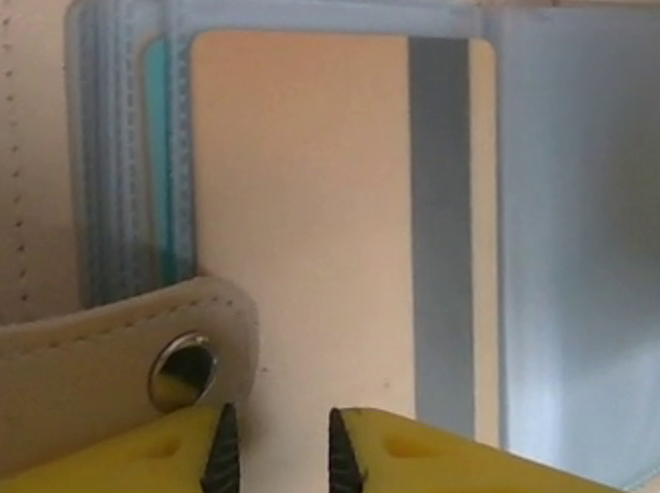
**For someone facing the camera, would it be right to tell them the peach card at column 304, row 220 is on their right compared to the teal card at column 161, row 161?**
no

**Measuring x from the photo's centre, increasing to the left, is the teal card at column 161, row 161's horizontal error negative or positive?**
positive

